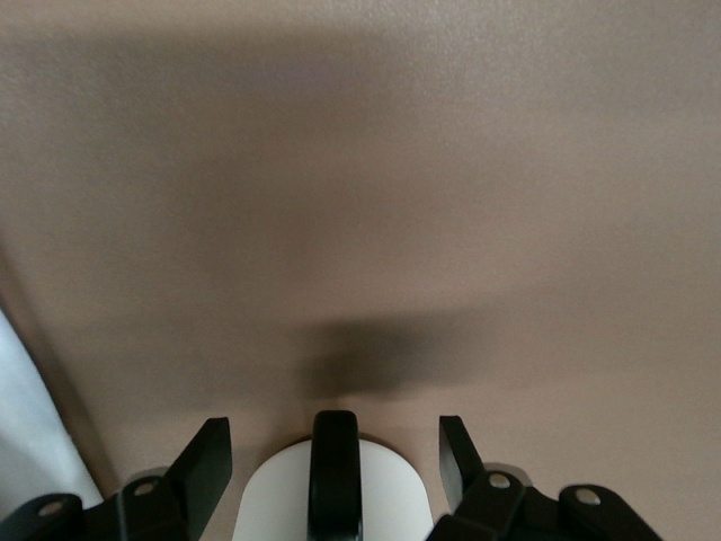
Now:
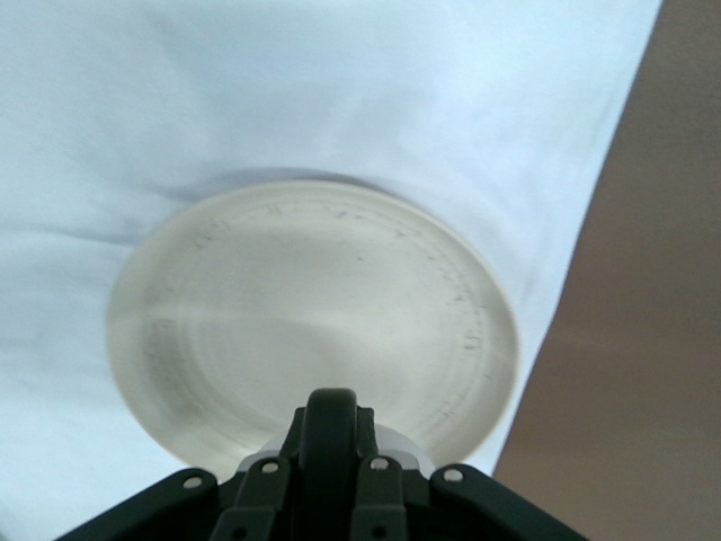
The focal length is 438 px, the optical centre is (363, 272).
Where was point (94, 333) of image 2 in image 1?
out of view
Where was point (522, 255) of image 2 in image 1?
out of view
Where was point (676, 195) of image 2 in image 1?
[105, 257]
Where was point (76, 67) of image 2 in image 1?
out of view
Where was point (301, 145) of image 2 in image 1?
out of view
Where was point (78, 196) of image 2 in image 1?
out of view
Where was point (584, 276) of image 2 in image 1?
[73, 376]
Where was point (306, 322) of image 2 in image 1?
out of view
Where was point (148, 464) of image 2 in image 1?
out of view
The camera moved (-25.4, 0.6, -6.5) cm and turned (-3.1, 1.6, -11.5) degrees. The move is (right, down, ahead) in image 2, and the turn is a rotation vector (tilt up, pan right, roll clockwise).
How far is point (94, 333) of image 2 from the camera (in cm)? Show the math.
Match in image 1: out of view, so can't triangulate
Depth ≈ 26.4 cm
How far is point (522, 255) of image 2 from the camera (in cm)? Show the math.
Match in image 1: out of view, so can't triangulate
Depth ≈ 23.3 cm
